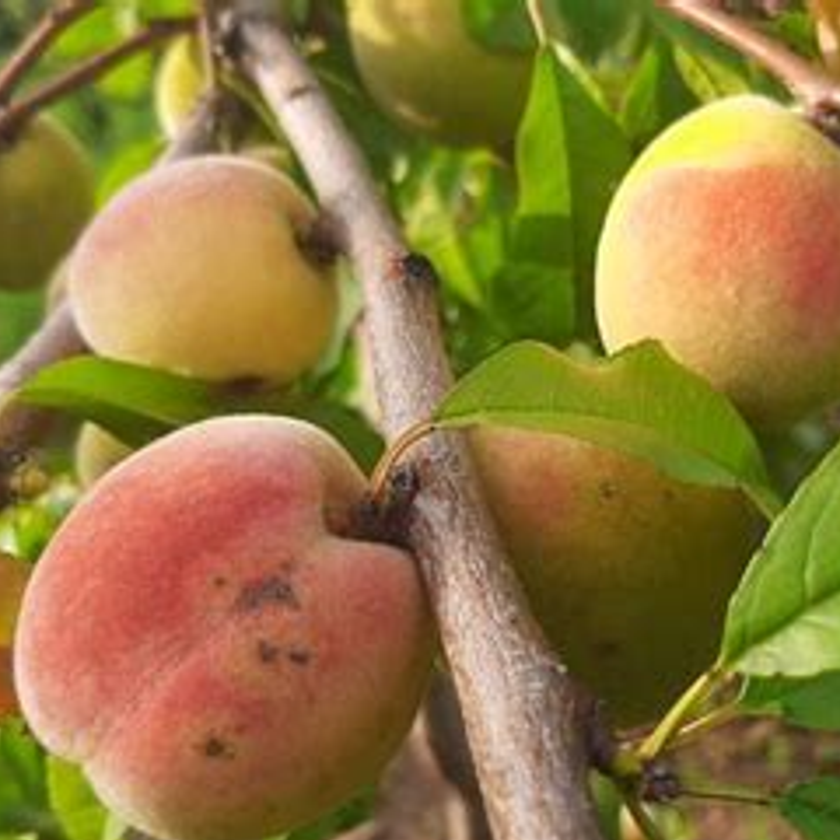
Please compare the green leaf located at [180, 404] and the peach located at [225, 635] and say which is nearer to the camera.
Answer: the peach
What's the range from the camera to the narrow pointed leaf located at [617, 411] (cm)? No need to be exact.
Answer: 38cm
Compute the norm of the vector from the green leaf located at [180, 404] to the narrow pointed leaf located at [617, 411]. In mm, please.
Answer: 116mm
